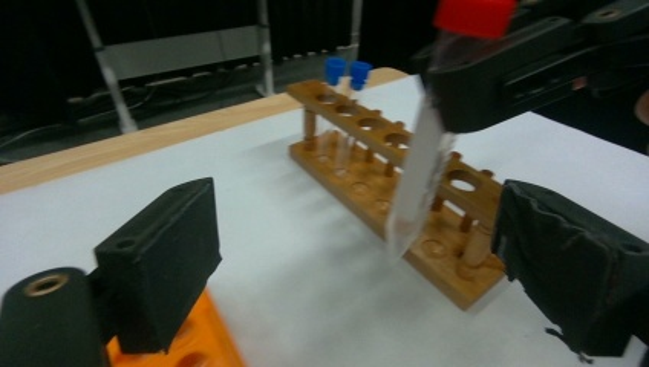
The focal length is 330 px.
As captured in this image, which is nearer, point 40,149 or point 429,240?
point 429,240

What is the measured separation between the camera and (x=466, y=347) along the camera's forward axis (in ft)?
0.714

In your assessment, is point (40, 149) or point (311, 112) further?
point (40, 149)

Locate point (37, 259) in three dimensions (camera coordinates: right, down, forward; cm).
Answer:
(-22.9, 6.0, 26.3)

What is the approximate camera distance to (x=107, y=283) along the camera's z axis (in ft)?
0.211

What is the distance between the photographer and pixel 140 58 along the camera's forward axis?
4.882 feet

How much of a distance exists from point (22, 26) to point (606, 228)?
5.512 feet

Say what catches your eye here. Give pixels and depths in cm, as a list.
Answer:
- held tube (417, 184): 13.0 cm
- wooden rack (380, 201): 30.7 cm

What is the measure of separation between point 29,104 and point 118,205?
1563 mm

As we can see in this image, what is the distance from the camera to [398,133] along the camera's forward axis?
0.864 feet

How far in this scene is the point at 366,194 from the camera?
312 mm

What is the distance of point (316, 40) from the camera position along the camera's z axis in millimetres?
2484

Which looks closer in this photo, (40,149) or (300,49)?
(40,149)

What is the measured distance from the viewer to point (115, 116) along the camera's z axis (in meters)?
1.721

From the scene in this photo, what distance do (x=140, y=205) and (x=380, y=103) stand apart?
0.350 m

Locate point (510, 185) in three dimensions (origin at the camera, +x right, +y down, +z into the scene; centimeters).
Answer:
(4.8, 0.0, 8.5)

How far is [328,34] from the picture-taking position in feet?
8.283

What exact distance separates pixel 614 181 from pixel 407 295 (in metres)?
0.297
